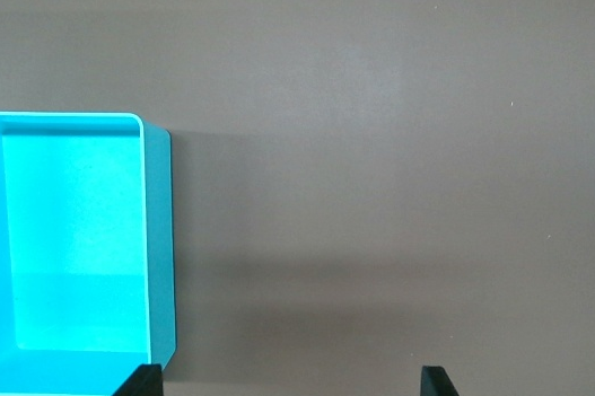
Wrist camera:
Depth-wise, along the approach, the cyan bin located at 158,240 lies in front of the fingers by 35 centimeters.
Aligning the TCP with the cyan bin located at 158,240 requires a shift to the left.
